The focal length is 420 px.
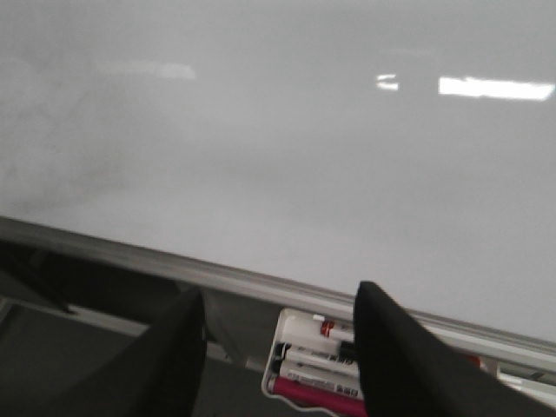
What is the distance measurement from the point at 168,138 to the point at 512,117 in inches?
7.84

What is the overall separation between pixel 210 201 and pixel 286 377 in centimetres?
20.8

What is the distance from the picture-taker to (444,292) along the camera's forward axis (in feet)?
0.840

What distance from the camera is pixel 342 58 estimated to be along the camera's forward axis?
0.230 metres

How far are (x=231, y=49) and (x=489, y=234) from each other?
17.9cm

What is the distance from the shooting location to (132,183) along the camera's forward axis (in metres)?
0.297

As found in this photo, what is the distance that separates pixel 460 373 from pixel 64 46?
0.296 meters

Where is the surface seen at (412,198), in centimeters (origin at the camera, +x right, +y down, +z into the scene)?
(7.4, -0.1, 24.3)

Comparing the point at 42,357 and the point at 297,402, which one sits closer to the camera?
the point at 297,402

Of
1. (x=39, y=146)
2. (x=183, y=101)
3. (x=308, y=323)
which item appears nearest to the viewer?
(x=183, y=101)

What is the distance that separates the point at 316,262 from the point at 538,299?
4.99 inches

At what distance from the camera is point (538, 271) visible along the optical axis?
9.26 inches

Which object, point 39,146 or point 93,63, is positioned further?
point 39,146

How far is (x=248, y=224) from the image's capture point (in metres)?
0.281

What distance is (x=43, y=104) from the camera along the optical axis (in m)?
0.297

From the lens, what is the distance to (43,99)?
29.6cm

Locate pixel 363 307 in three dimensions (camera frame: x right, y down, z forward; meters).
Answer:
(0.020, 0.026, 0.105)

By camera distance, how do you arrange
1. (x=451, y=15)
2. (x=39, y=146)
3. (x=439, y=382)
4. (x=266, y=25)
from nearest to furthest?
1. (x=439, y=382)
2. (x=451, y=15)
3. (x=266, y=25)
4. (x=39, y=146)

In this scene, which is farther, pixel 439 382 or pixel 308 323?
pixel 308 323

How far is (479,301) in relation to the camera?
25.1cm

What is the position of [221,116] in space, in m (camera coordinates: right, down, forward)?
(-0.037, -0.051, 0.261)

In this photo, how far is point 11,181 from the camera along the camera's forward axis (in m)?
0.327

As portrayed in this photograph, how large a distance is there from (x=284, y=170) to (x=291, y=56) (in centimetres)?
6.6
